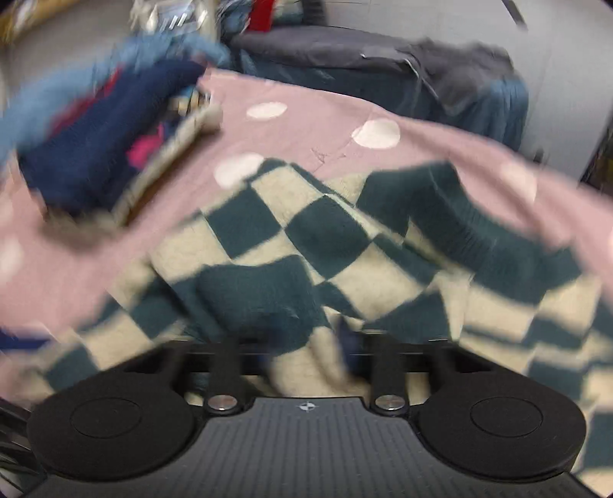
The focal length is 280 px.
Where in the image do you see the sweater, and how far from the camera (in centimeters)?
(326, 238), 20.7 centimeters

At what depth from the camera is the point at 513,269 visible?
17.7 centimetres

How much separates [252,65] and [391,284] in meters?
1.517

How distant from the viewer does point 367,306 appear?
0.179m

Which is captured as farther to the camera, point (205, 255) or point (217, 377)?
point (205, 255)

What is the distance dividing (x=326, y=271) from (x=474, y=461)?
0.166 meters

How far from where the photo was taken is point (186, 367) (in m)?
0.073

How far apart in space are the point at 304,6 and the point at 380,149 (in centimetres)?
191.3

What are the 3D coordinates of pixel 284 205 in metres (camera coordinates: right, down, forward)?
(-0.019, -0.033, 0.224)

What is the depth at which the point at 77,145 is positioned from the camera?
0.245m

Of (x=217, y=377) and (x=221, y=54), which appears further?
(x=221, y=54)

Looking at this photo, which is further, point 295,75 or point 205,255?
point 295,75

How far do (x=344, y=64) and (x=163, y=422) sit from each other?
1.004 metres

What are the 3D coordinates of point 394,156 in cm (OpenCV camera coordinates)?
(10.6, -11.4, 33.2)

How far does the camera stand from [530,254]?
0.182 metres

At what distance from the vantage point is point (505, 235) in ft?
0.634

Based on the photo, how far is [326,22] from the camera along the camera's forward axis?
4.926 feet

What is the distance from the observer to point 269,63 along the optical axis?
3.779 feet
